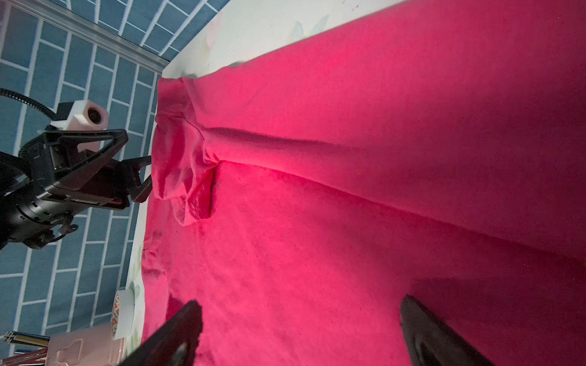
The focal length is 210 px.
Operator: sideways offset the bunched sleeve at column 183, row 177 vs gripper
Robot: Left by 14.2 centimeters
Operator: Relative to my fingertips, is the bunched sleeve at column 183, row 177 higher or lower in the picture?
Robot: Higher
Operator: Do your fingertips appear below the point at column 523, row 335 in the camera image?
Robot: No
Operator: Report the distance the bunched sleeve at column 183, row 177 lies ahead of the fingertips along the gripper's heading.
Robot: ~18.0 centimeters
